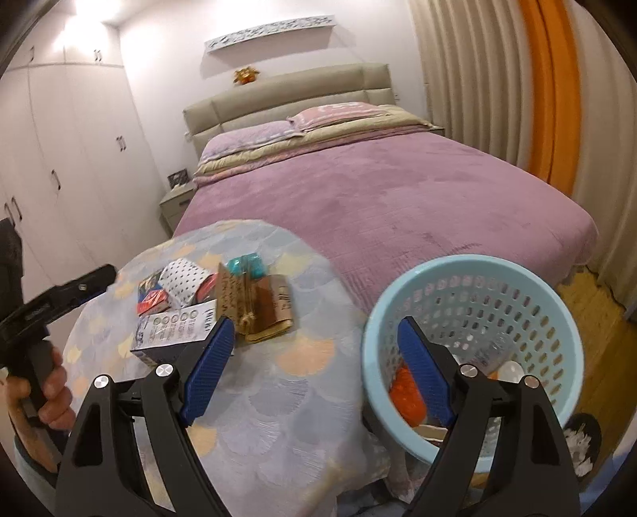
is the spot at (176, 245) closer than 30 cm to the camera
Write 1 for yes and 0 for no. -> 0
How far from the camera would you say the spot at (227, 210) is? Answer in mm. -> Roughly 999 mm
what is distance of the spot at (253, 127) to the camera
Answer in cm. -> Roughly 150.5 cm
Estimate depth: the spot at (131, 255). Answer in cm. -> Roughly 136.9 cm
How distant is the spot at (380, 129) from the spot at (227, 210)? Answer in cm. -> Roughly 117.2 cm
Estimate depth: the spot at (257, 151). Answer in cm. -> Roughly 142.6 cm
